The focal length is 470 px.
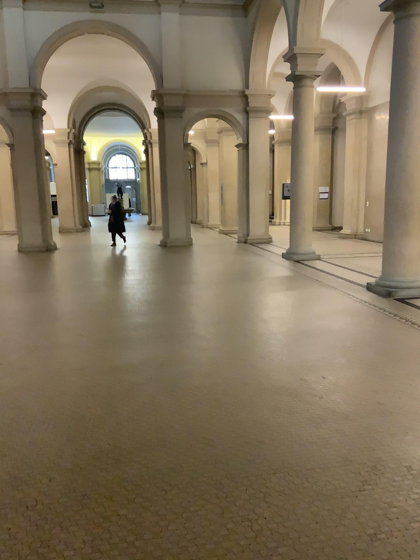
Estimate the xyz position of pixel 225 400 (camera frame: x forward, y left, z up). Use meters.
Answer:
(3.55, -0.12, -0.96)

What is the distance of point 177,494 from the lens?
96.7 inches

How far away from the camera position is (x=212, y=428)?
3.12 metres

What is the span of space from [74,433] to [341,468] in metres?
1.71

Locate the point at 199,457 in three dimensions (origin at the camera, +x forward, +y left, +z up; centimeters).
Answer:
(279, 6, -110)

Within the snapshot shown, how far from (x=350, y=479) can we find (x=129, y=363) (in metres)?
2.38

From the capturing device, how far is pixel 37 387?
3.86 m

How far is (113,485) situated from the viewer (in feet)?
8.32

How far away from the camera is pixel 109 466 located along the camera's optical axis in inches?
107

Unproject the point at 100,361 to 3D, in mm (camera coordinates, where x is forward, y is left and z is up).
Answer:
(4414, 1028, -825)

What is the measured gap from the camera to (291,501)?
238 centimetres

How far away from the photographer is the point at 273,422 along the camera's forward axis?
3.20 m

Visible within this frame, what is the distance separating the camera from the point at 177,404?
349 cm

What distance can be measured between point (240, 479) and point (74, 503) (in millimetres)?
886

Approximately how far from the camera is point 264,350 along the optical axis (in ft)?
15.1

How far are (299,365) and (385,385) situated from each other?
29.6 inches
